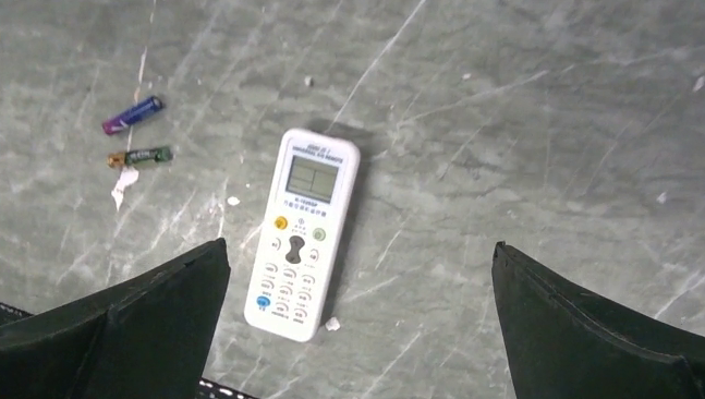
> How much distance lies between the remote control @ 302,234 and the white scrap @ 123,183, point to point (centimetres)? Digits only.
14.3
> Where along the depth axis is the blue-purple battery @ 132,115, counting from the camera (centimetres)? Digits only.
32.1
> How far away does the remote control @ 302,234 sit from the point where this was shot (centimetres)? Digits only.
29.2
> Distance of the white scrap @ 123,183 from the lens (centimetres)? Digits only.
34.0
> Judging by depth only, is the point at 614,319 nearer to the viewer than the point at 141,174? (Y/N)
Y
